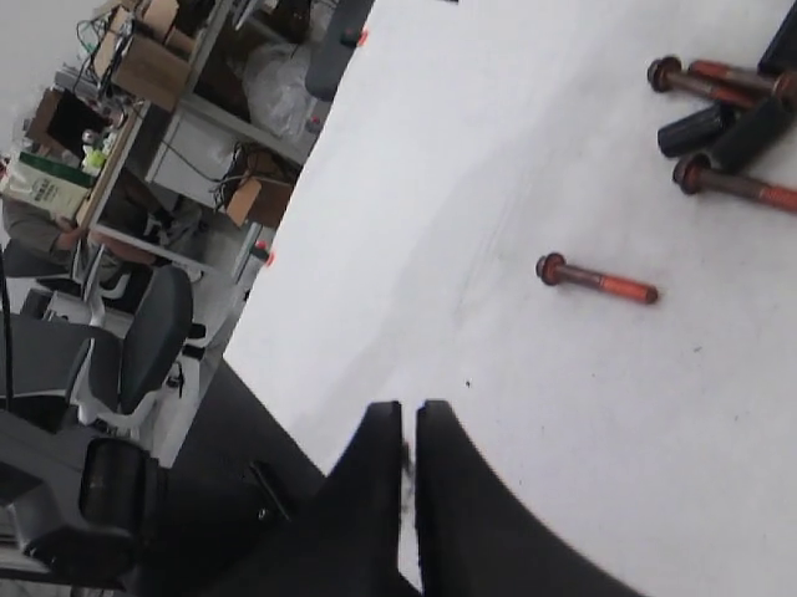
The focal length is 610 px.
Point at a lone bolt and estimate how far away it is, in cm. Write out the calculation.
Position in the image: (598, 280)
Edges: (536, 265), (658, 290)
Size in the image = sqrt((658 - 536)**2 + (290 - 265)**2) = 125 px
Actual size ~ 7.2 cm
Depth = focal length * actual size / size in the image = 610 * 7.2 / 125 = 35.1 cm
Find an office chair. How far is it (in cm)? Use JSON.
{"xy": [143, 343], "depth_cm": 221.6}
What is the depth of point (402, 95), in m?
0.608
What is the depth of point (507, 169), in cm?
43.7
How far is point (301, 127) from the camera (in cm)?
226.6
